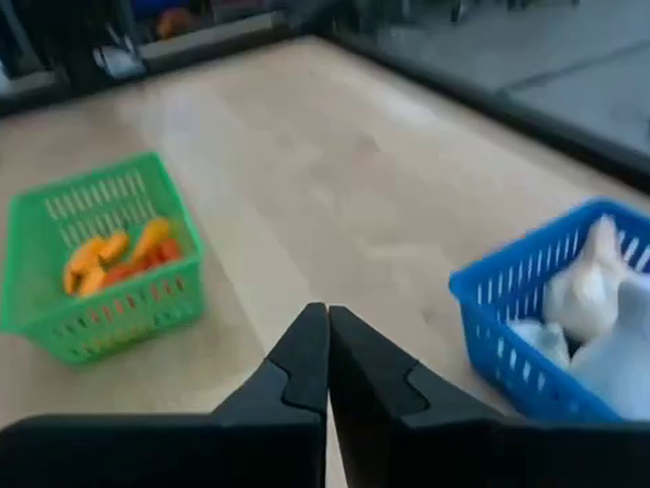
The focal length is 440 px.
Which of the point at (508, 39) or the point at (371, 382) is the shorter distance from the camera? the point at (371, 382)
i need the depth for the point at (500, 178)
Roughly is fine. approx. 0.37 meters
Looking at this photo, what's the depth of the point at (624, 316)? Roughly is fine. approx. 0.18 meters
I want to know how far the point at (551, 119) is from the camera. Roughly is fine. approx. 0.41 meters
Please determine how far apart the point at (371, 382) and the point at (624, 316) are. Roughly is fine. approx. 0.16 meters
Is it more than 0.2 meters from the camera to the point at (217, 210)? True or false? true
